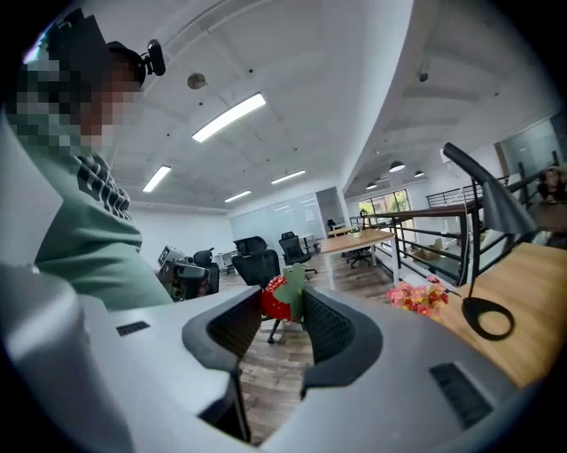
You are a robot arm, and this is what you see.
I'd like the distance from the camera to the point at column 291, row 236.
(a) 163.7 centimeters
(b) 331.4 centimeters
(b) 331.4 centimeters

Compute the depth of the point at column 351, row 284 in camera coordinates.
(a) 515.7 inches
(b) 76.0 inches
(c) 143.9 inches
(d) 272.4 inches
(b) 76.0 inches

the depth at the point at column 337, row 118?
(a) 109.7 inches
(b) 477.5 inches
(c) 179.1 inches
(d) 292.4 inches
(a) 109.7 inches

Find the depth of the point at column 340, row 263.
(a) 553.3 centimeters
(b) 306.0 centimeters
(b) 306.0 centimeters

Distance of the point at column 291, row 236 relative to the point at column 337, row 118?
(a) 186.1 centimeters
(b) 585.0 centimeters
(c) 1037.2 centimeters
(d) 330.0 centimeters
(d) 330.0 centimeters

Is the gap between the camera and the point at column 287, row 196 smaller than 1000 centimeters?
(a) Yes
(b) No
(a) Yes

